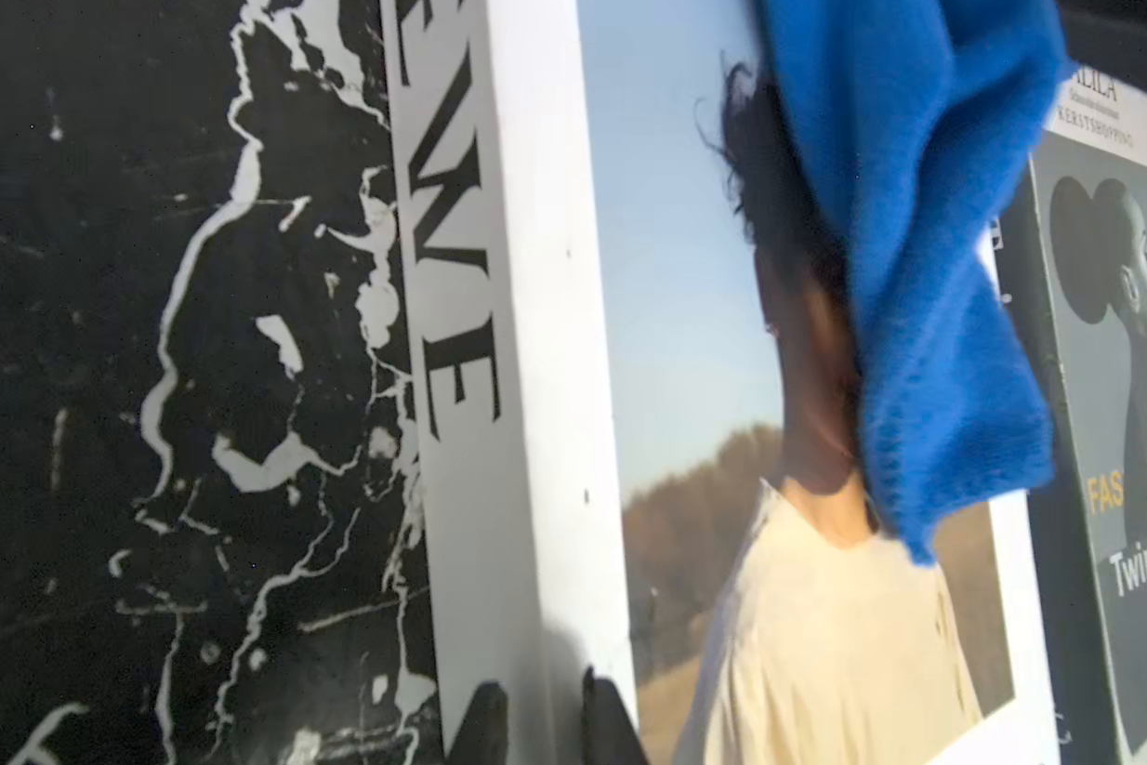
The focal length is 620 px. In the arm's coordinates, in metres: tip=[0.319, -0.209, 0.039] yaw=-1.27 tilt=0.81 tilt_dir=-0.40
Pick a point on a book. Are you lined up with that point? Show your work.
Book: at (812, 687)
Where the gripper would land if lowered straight down: (551, 715)
Error right in the picture ≈ 0.066 m
Error up in the picture ≈ -0.009 m, ignoring height (the point only appears above the landing spot because of the viewpoint)
Picture right, in the arm's axes = (cos(yaw), sin(yaw)) = (cos(-1.27), sin(-1.27)) = (0.296, -0.955)
Picture up, in the arm's axes = (-sin(yaw), cos(yaw)) = (0.955, 0.296)
Move = error right * picture right + error up * picture up = 0.066 * (0.296, -0.955) + (-0.009) * (0.955, 0.296) = (0.011, -0.066) m
New position = tip + move = (0.319, -0.209) + (0.011, -0.066) = (0.330, -0.275) m
Length of the move = sqrt(0.011^2 + (-0.066)^2) = 0.067 m
Lined up (within 0.02 m)? 0.067 >= 0.02, so no
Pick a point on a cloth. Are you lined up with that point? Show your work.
Cloth: at (899, 203)
Where the gripper would land if lowered straight down: (551, 715)
Error right in the picture ≈ 0.075 m
Error up in the picture ≈ 0.086 m
Picture right, in the arm's axes = (cos(yaw), sin(yaw)) = (cos(-1.27), sin(-1.27)) = (0.296, -0.955)
Picture up, in the arm's axes = (-sin(yaw), cos(yaw)) = (0.955, 0.296)
Move = error right * picture right + error up * picture up = 0.075 * (0.296, -0.955) + 0.086 * (0.955, 0.296) = (0.104, -0.046) m
New position = tip + move = (0.319, -0.209) + (0.104, -0.046) = (0.423, -0.255) m
Length of the move = sqrt(0.104^2 + (-0.046)^2) = 0.114 m
Lined up (within 0.02 m)? 0.114 >= 0.02, so no
